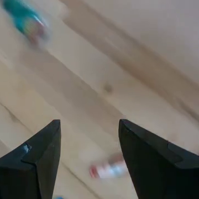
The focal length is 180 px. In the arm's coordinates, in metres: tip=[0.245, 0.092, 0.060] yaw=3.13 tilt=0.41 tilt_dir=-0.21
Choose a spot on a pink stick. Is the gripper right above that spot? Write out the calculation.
Pink stick: at (109, 169)
Going straight down, the gripper lands at: (116, 100)
Gap right in the picture ≈ -0.002 m
Gap up in the picture ≈ -0.075 m
Picture right, in the arm's axes = (cos(yaw), sin(yaw)) = (cos(3.13), sin(3.13)) = (-1.000, 0.012)
Picture up, in the arm's axes = (-sin(yaw), cos(yaw)) = (-0.012, -1.000)
Move = gap right × picture right + gap up × picture up = -0.002 × (-1.000, 0.012) + (-0.075) × (-0.012, -1.000) = (0.003, 0.075) m
New position = tip + move = (0.245, 0.092) + (0.003, 0.075) = (0.248, 0.167) m
Distance to move = √(0.003² + 0.075²) = 0.075 m
Lined up (within 0.02 m)? 0.075 ≥ 0.02, so no
